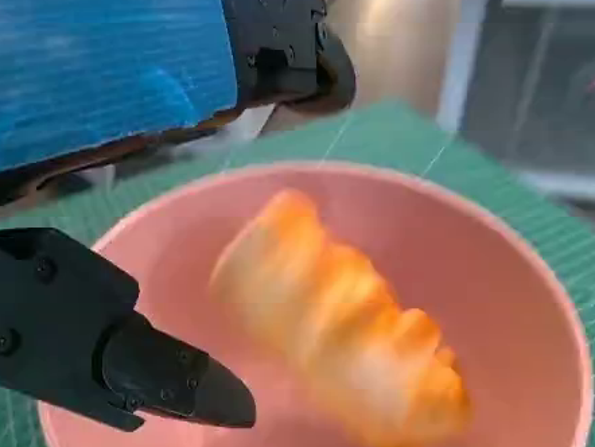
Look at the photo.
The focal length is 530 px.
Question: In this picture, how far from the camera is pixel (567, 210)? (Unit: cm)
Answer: 39.6 cm

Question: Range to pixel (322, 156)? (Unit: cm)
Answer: 45.9 cm

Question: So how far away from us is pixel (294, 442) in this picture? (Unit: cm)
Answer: 24.5 cm

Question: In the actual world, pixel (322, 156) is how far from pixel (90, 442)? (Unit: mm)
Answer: 330 mm

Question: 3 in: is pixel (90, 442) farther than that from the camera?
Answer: yes

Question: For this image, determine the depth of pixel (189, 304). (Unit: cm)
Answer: 25.6 cm

